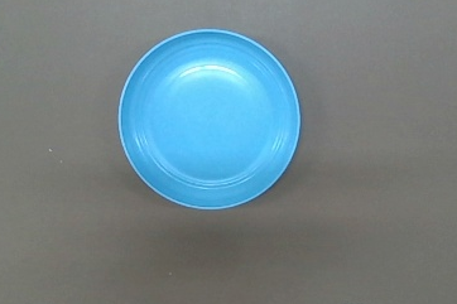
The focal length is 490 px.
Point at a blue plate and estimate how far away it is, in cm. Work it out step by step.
Location: (207, 104)
Edge pixels: (119, 119), (299, 119)
Size in the image = 299 - 119 = 180 px
Actual size ≈ 19.6 cm
Distance = focal length × actual size / size in the image = 490 × 19.6 / 180 = 53.4 cm
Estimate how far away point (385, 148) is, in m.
0.555
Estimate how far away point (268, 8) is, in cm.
53.5
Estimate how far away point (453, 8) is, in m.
0.530
